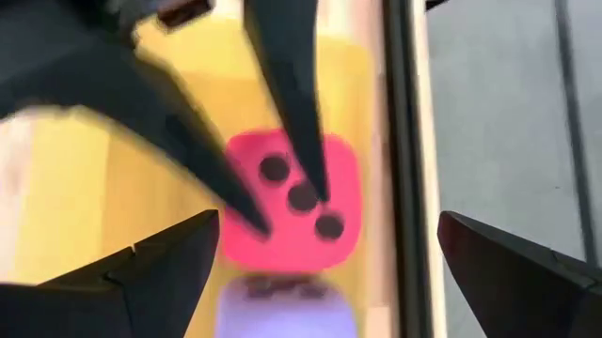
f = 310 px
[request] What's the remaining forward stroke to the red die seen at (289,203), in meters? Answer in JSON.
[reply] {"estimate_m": 0.05}
